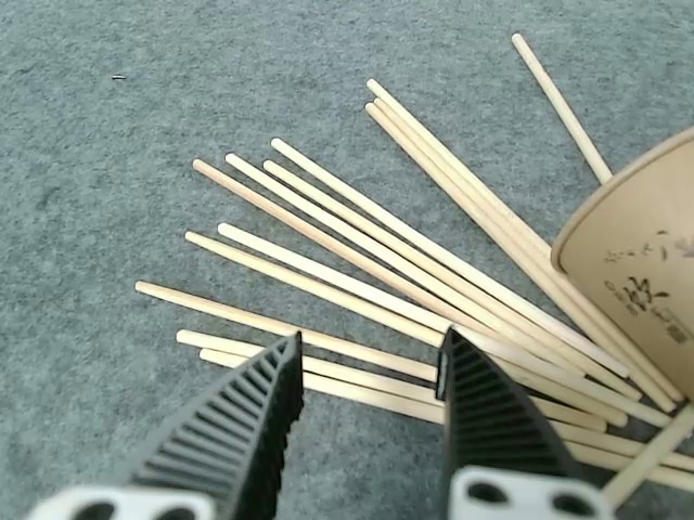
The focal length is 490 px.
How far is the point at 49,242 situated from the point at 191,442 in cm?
19.5

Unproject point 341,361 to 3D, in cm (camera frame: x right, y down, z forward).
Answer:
(-0.2, 3.9, 18.9)

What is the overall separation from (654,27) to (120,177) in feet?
1.009

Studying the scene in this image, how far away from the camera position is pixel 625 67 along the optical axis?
0.261 meters

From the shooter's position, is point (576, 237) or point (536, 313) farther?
point (536, 313)

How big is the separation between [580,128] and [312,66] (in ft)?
0.501

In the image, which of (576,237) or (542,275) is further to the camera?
(542,275)

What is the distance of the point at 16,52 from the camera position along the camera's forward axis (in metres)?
0.338

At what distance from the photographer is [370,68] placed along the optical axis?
284 mm

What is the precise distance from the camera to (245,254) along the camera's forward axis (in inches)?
8.72

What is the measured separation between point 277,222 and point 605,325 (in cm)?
14.3

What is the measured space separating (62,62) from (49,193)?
12.2 cm

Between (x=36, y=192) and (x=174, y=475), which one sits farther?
(x=36, y=192)

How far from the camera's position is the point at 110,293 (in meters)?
0.219

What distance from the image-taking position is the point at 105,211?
24.7 cm

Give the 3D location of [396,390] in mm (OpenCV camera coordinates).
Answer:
(18, 47, 178)

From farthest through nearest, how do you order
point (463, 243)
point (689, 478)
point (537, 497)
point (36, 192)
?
point (36, 192) > point (463, 243) > point (689, 478) > point (537, 497)

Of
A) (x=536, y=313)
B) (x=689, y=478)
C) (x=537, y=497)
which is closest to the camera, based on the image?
(x=537, y=497)

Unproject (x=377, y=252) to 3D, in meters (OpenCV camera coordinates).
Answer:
(0.014, -0.003, 0.211)

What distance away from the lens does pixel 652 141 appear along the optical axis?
0.758 feet

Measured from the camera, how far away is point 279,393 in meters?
0.106

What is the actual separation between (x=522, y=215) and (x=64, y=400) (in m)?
0.204

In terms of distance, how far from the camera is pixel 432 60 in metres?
0.282
